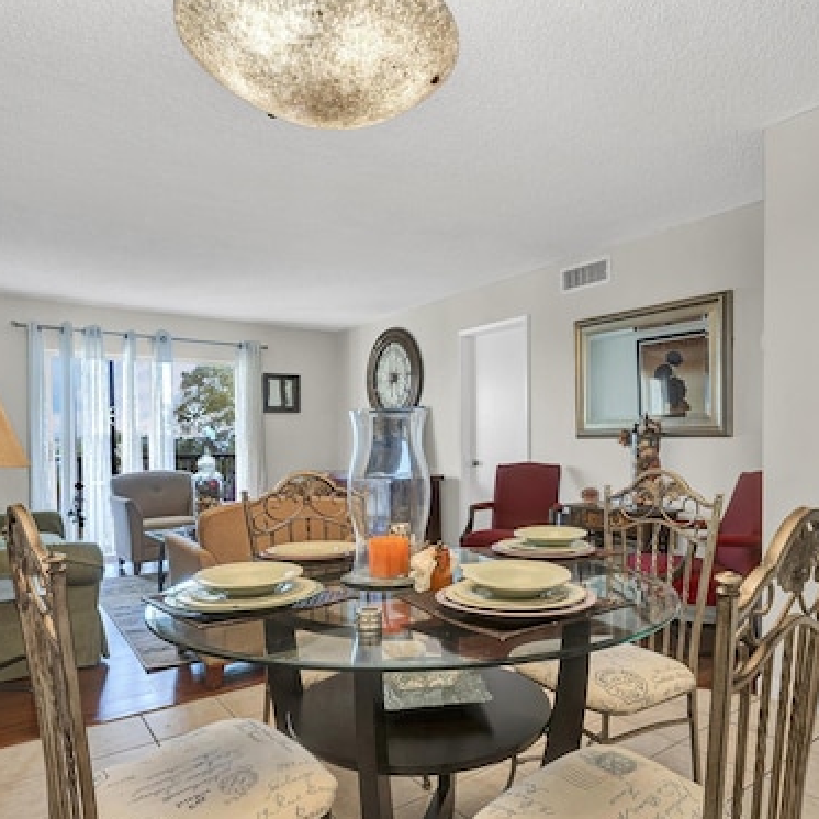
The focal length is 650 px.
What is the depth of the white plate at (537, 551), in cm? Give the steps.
Edges: (490, 548), (598, 551)
Actual span ~ 32.5 cm
Span in pixels = sqrt((598 - 490)**2 + (551 - 548)**2) = 108 px
Distance from the camera = focal length * actual span / span in pixels = 650 * 32.5 / 108 = 195.6 cm
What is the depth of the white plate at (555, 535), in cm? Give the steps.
Edges: (513, 535), (587, 535)
Actual span ~ 23.4 cm
Span in pixels = 587 - 513 = 74 px
Distance from the camera = focal length * actual span / span in pixels = 650 * 23.4 / 74 = 205.5 cm
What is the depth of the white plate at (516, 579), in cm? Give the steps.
Edges: (463, 579), (570, 579)
Actual span ~ 24.0 cm
Span in pixels = 570 - 463 = 107 px
Distance from the camera = focal length * actual span / span in pixels = 650 * 24.0 / 107 = 145.8 cm
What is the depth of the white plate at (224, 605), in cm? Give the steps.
Edges: (161, 597), (321, 592)
Actual span ~ 35.5 cm
Span in pixels = sqrt((321 - 161)**2 + (597 - 592)**2) = 160 px
Distance from the camera = focal length * actual span / span in pixels = 650 * 35.5 / 160 = 144.2 cm
